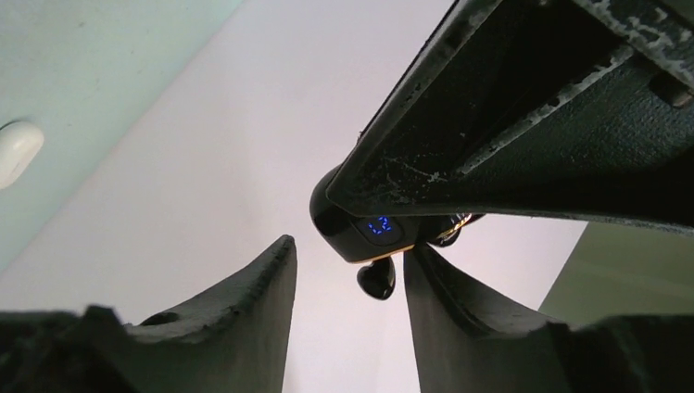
Input: Find the distance between pixel column 402, row 115 and the camera. I need it in cm.
Output: 9.0
Input: Find the distance between pixel column 106, row 36 and the camera. I need it in cm.
Output: 36.2
Input: Find the distance between pixel column 175, row 6 and the camera. I need it in cm.
Output: 45.8
Input: Find the distance between pixel column 437, row 127 and the camera. I need it in cm.
Output: 9.0
Input: Find the distance between pixel column 567, row 255 and the camera. I need it in cm.
Output: 93.2
Input: Find the distance between pixel column 428, row 220 and the camera. I need it in cm.
Output: 12.3
